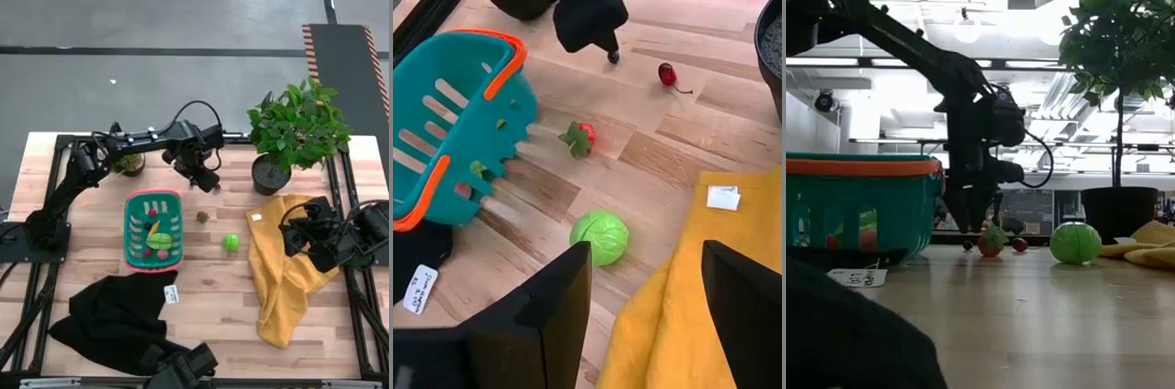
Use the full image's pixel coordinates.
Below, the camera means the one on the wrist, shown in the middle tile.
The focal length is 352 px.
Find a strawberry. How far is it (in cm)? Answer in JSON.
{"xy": [580, 136], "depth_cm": 36.6}
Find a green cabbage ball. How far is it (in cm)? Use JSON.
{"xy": [600, 238], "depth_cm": 30.1}
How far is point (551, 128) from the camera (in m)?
0.428
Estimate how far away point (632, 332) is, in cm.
27.9
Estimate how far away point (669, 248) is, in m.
0.316
